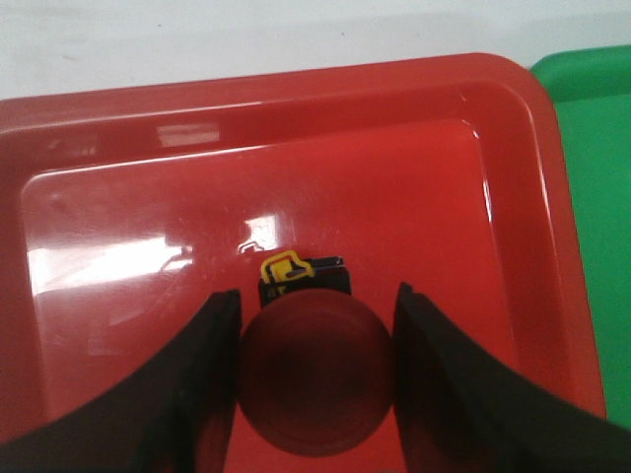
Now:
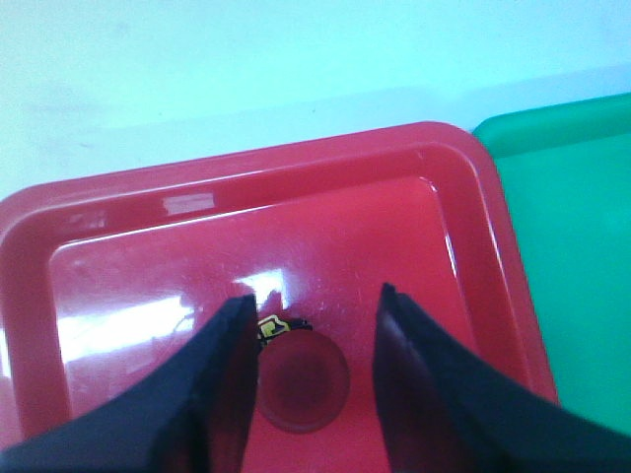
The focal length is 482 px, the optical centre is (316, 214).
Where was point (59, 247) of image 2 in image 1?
[33, 177]
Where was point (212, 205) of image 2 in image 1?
[217, 138]
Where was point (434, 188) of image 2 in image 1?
[476, 134]
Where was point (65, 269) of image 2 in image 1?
[40, 203]
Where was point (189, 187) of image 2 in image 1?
[191, 113]
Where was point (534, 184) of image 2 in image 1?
[588, 137]
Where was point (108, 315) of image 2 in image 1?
[92, 259]
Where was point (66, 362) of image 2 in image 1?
[39, 309]
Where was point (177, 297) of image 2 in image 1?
[173, 242]
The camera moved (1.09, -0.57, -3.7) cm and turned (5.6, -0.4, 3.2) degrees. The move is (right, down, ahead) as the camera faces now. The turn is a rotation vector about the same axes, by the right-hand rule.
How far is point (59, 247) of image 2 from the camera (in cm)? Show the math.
Match in image 1: (33, 177)
Lens distortion: small
With the camera's turn undone = (33, 177) rotated by (-5.6, 0.4, -3.2) degrees = (38, 240)
Disparity in x = 38 - 59 = -21 px
Pixels from centre = 38 - 316 = -278 px
Depth = (focal length · move right - pixels from centre · move ahead) / disparity = (482 · 1.09 - (-278) · (-3.7)) / (-21) = (525.38 - 1028.6) / (-21) = -503.22 / (-21) = 24.0 cm
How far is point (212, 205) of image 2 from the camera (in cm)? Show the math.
Match in image 1: (217, 138)
Lens distortion: small
With the camera's turn undone = (217, 138) rotated by (-5.6, 0.4, -3.2) degrees = (219, 191)
Disparity in y = 191 - 205 = -14 px
Pixels from centre = 191 - 214 = -23 px
Depth = (focal length · move down - pixels from centre · move ahead) / disparity = (482 · (-0.57) - (-23) · (-3.7)) / (-14) = (-274.74 - 85.1) / (-14) = -359.84 / (-14) = 25.7 cm
